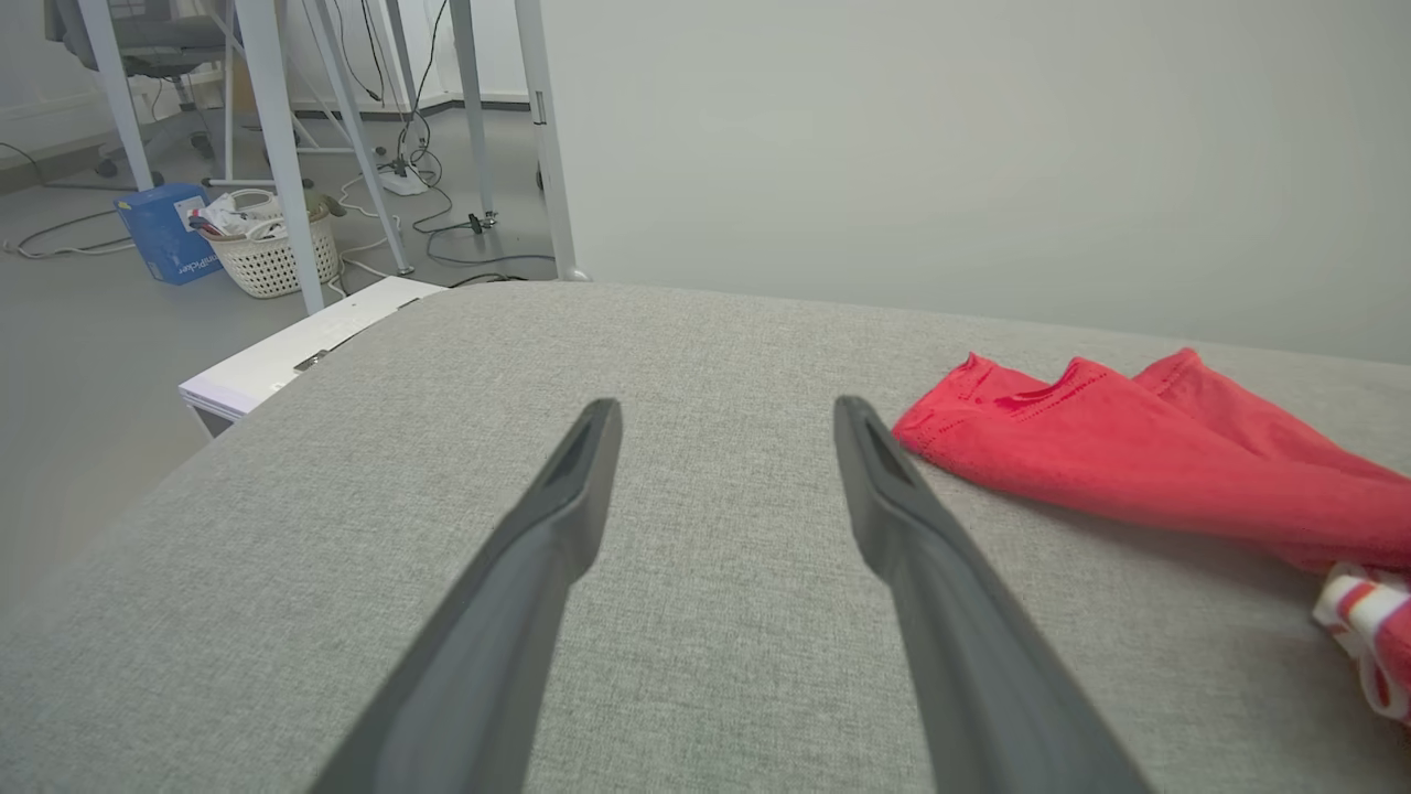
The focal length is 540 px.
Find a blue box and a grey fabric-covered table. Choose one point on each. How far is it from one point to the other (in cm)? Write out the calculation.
Blue box: pixel (167, 231), depth ≈ 115.8 cm
Grey fabric-covered table: pixel (706, 330), depth ≈ 35.7 cm
Difference in the image plane ≈ 124.7 cm
Depth difference = 115.8 - 35.7 = 80.1 cm
Straight-line distance = √(difference in the image plane² + depth difference²) = √(124.7² + 80.1²) = 148.2 cm
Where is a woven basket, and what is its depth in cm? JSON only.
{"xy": [269, 247], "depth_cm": 111.0}
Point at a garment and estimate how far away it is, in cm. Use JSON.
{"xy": [1148, 463], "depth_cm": 22.4}
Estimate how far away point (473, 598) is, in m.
0.06
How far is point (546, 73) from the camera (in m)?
0.57
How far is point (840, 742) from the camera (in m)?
0.16
